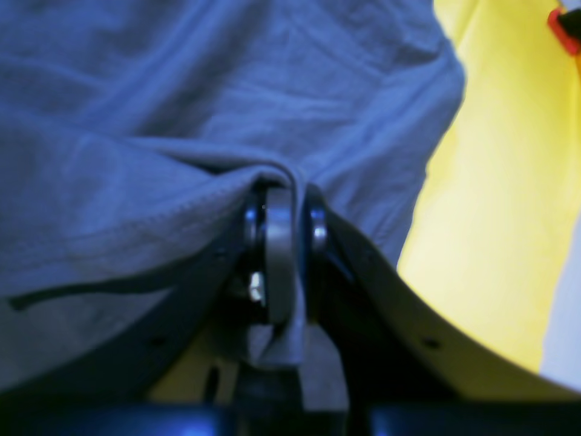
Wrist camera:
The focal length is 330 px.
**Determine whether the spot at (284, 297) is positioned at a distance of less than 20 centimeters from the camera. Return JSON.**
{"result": true}

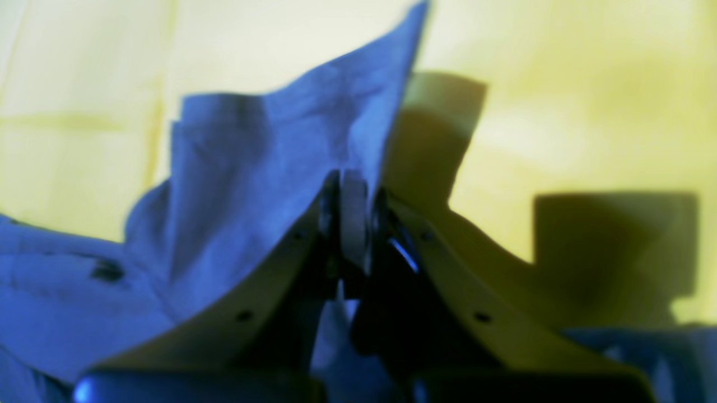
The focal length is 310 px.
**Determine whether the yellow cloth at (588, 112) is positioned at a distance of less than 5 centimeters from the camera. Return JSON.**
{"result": false}

